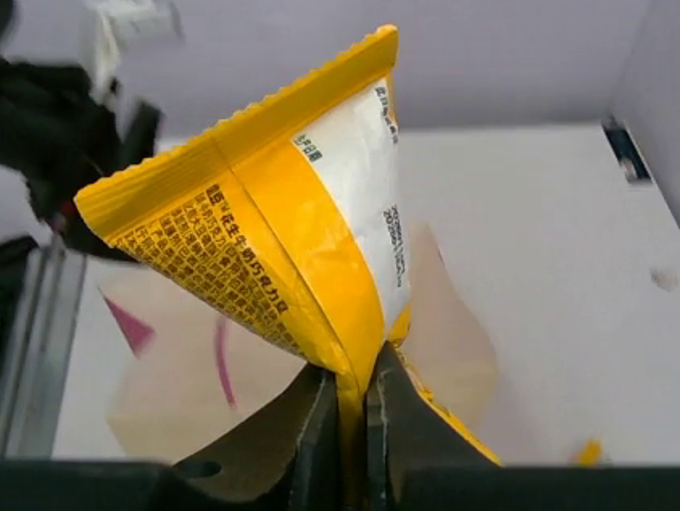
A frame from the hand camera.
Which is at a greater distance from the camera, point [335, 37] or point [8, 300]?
point [335, 37]

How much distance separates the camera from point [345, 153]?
0.12 metres

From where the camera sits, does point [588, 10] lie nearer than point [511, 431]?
no

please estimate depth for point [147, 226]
0.11 metres

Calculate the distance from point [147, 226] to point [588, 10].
0.81 metres

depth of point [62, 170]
0.39 metres

